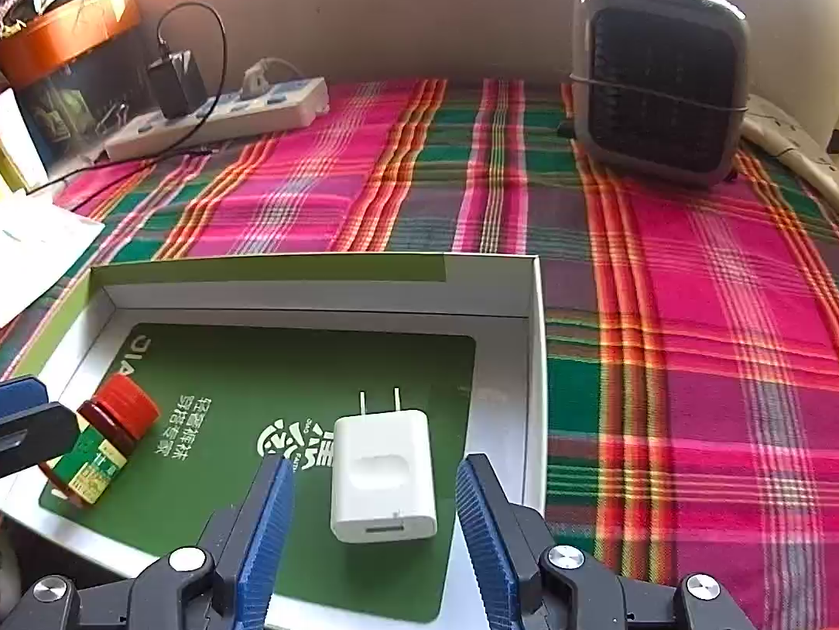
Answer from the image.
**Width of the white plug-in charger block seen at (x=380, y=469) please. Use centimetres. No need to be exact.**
3 cm

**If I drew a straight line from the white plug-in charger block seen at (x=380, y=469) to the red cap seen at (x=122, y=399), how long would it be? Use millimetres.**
114 mm

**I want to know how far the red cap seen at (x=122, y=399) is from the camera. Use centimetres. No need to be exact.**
18 cm

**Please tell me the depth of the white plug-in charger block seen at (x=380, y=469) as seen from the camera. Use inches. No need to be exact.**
6 in

